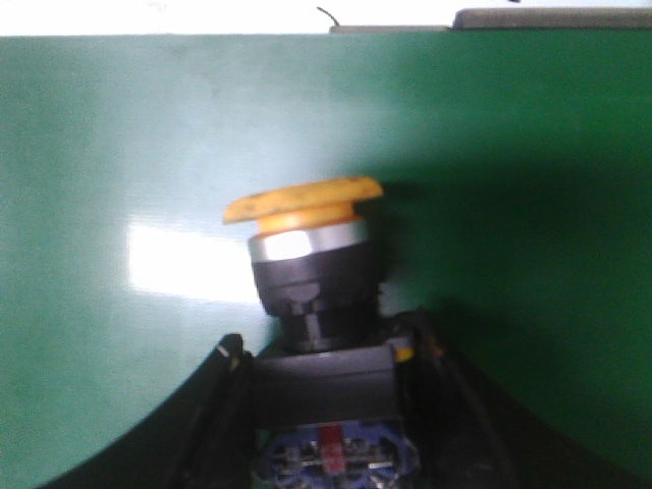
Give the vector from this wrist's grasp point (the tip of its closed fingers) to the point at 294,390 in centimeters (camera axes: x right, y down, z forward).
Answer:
(-0.8, -0.2, -2.0)

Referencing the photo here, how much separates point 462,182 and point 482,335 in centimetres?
4.1

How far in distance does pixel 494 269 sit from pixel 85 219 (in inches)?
4.50

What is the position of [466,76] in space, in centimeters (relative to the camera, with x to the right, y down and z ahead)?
(3.8, -4.1, 13.3)

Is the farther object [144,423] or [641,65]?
[641,65]

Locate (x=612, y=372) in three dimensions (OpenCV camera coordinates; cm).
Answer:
(7.4, 3.6, 12.9)

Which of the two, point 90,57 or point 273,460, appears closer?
point 273,460

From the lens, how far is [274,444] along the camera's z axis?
0.274ft

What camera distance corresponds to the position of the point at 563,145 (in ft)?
0.428

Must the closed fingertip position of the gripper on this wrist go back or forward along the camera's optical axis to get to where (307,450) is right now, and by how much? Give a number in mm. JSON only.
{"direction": "back", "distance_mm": 17}

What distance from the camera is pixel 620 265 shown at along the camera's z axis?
12.9 centimetres

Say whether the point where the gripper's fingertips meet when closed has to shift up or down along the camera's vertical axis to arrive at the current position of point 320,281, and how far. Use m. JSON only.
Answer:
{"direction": "up", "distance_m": 0.022}

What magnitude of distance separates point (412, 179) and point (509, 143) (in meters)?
0.027

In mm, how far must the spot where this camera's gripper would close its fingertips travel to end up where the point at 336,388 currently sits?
21

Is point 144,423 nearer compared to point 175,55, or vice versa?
point 144,423

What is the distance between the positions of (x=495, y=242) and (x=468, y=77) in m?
0.044

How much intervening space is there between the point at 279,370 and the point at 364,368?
0.053 ft

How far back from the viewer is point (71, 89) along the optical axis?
0.474ft

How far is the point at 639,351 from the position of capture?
0.129 metres

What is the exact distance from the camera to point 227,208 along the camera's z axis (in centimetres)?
10.7

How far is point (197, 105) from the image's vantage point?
14.0cm

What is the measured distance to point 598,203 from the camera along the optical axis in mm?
130

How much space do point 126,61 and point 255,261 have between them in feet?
0.255

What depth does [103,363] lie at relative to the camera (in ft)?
0.472

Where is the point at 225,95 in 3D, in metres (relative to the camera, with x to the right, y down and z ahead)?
(-0.027, -0.038, 0.140)
